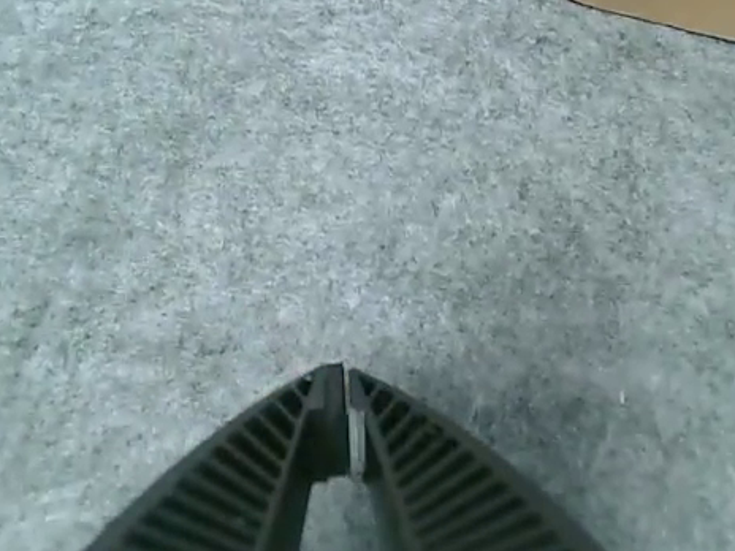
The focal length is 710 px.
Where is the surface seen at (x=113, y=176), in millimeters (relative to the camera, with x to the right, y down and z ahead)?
(-69, -27, 197)

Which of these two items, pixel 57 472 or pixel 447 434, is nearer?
pixel 447 434

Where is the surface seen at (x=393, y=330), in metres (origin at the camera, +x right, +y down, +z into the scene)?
(0.007, 0.014, 0.187)

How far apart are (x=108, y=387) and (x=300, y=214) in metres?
0.066

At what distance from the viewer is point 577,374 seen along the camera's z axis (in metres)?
0.187

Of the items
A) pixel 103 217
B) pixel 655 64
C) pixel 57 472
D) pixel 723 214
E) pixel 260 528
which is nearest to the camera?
pixel 260 528

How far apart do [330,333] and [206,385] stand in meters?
0.033

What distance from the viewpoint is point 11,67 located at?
20.8cm

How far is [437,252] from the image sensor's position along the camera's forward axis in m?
0.198

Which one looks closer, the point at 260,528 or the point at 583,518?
the point at 260,528

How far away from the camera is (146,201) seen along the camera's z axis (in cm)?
19.5

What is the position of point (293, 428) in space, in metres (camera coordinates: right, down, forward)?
(-0.012, 0.024, 0.113)

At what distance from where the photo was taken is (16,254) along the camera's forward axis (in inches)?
7.28

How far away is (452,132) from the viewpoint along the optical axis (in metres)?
0.216

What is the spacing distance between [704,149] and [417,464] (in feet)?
0.561

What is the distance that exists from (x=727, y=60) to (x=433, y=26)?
0.103 meters

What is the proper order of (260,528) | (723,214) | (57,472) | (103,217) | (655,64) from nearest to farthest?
(260,528) < (57,472) < (103,217) < (723,214) < (655,64)

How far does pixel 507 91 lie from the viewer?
0.226m

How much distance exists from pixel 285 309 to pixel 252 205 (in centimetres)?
3.2

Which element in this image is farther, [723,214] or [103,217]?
[723,214]

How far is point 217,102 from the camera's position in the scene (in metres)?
0.211

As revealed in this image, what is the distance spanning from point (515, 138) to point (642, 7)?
2.90 inches

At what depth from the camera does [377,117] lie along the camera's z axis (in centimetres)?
21.5
